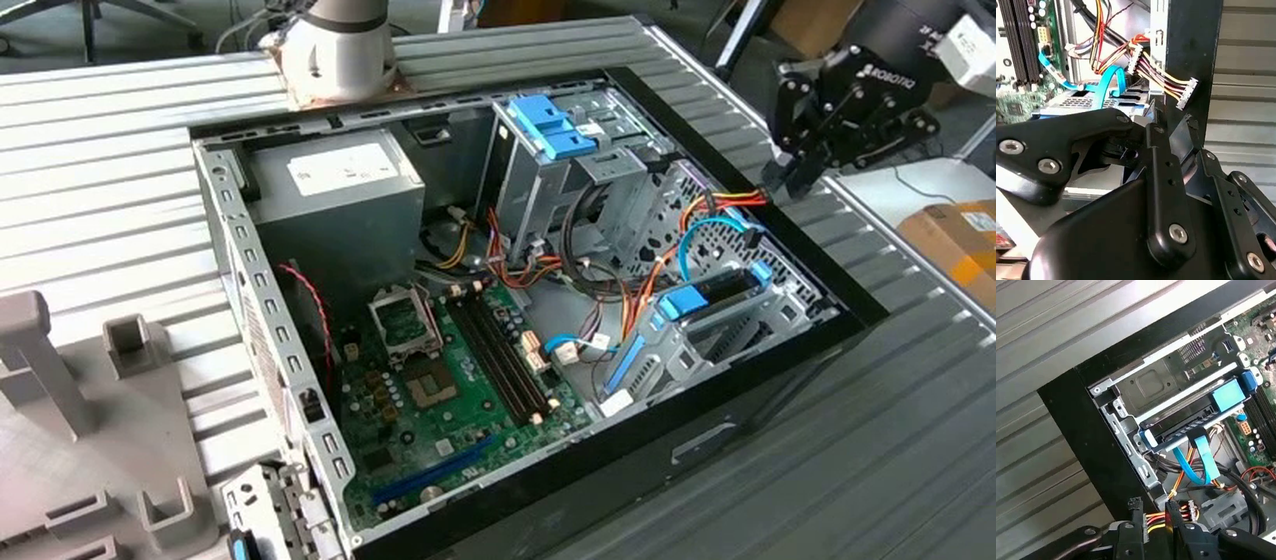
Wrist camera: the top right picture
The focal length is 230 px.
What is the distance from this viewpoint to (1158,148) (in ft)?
0.340

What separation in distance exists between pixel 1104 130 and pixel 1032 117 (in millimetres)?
162

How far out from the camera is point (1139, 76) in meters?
0.319

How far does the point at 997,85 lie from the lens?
0.366 meters

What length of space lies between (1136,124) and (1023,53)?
0.953 ft

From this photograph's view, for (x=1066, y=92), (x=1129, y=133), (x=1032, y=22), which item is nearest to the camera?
(x=1129, y=133)

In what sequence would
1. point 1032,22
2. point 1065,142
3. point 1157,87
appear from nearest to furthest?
1. point 1065,142
2. point 1157,87
3. point 1032,22

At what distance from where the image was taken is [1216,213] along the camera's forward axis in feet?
0.283

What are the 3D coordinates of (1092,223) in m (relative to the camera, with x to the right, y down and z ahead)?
(-0.012, 0.023, 0.064)

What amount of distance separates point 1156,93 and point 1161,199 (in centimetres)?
13.1

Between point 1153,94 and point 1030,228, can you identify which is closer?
point 1030,228

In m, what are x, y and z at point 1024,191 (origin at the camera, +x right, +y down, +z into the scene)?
(-0.032, 0.015, 0.069)

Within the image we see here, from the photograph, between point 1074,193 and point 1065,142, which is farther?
point 1074,193

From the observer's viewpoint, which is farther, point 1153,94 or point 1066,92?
point 1066,92

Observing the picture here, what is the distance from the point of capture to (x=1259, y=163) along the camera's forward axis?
1.301 ft

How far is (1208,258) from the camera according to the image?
7.1 cm

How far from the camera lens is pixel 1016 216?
0.067 m

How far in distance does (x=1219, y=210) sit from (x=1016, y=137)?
0.076 m

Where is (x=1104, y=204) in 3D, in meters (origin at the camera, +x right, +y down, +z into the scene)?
(-0.010, 0.020, 0.072)

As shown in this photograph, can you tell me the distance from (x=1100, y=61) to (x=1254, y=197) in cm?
24.0

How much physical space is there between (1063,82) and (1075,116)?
0.709 feet

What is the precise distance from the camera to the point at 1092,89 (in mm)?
287

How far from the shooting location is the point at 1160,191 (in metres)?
0.078
